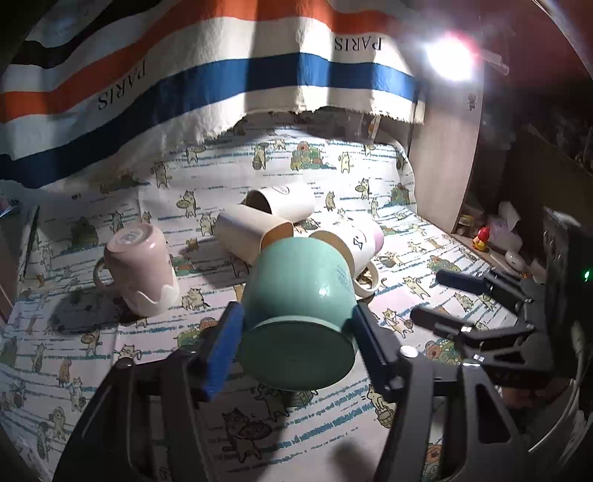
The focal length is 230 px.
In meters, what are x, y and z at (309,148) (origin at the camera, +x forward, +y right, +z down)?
(0.446, 0.030, -0.208)

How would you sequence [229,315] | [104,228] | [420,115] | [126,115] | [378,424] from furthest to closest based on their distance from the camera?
1. [420,115]
2. [104,228]
3. [126,115]
4. [378,424]
5. [229,315]

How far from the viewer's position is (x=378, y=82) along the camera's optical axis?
0.35 m

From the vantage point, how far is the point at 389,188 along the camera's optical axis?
1.865 feet

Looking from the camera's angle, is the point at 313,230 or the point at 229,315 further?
the point at 313,230

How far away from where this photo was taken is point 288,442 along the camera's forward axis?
13.9cm

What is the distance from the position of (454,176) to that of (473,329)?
0.45m

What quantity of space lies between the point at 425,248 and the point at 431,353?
0.819ft

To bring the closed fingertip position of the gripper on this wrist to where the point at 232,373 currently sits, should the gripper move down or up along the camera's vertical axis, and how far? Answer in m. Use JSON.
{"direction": "down", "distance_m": 0.086}

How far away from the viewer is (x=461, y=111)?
34.0 centimetres

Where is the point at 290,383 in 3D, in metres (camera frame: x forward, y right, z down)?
(0.127, -0.003, 0.087)

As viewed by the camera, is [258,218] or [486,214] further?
[486,214]

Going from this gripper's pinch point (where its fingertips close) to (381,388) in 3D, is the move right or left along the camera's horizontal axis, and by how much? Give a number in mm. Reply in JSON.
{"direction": "right", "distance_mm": 33}

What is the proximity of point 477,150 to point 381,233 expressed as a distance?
0.33 metres

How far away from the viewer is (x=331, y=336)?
0.351 feet

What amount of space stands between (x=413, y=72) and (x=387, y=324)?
52.6 cm

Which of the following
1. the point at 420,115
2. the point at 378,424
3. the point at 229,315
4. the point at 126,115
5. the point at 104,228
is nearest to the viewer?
the point at 229,315

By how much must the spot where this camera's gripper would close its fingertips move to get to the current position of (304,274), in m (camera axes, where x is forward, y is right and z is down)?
(0.001, 0.006, -0.019)

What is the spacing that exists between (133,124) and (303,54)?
0.29m

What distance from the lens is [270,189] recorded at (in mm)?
378

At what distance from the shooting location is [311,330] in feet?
0.35

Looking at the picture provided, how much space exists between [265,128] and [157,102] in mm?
302

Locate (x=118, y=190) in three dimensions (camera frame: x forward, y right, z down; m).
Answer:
(0.325, -0.333, -0.108)

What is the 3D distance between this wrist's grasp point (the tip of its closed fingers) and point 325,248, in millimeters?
48

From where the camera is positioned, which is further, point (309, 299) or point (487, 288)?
point (487, 288)

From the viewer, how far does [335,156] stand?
0.47 meters

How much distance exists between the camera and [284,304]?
115 millimetres
